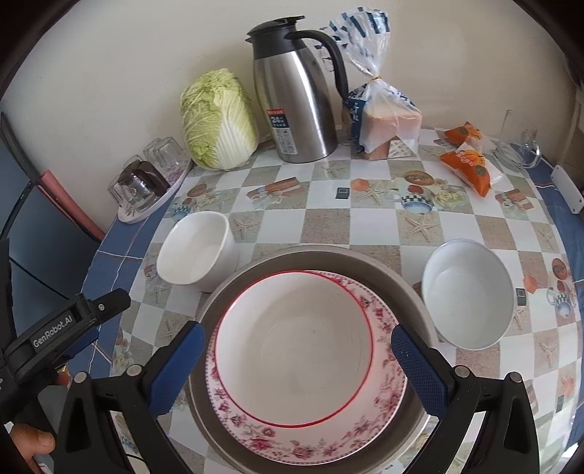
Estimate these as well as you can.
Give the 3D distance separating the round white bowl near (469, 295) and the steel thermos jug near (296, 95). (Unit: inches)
14.6 inches.
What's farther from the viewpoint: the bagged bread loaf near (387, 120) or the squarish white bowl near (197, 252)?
The squarish white bowl.
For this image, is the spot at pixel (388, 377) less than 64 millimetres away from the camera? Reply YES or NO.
NO.
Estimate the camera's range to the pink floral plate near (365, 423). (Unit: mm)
141 millimetres.
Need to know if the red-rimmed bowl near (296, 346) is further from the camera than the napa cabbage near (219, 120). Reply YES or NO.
NO.
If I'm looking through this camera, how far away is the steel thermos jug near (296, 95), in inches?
11.4 inches.
